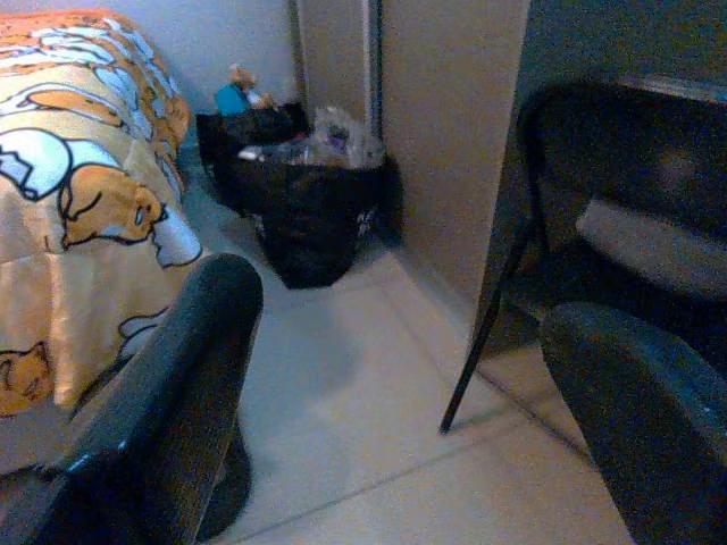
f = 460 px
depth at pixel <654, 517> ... 2.9in
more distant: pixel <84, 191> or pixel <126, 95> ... Pixel <126, 95>
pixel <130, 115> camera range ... 37.1in
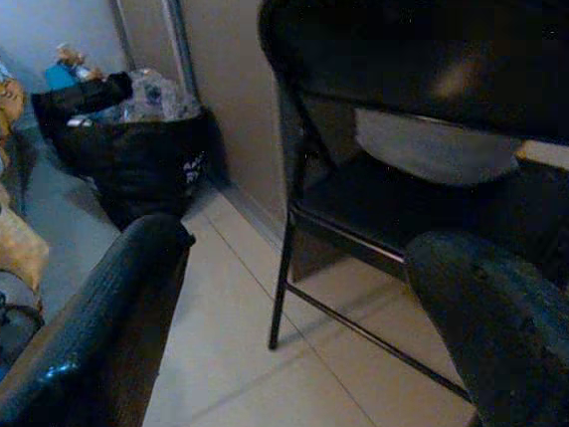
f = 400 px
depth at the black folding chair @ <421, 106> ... 19.7in
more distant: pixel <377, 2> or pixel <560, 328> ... Pixel <377, 2>
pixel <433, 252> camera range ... 3.6in
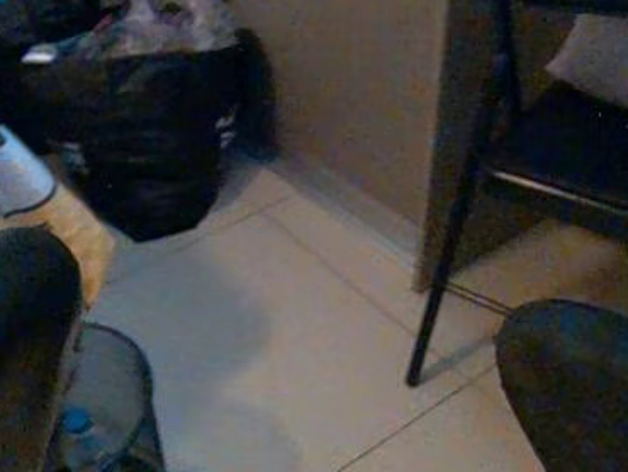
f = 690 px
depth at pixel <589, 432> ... 3.4in
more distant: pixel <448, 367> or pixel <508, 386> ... Pixel <448, 367>
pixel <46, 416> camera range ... 3.5in
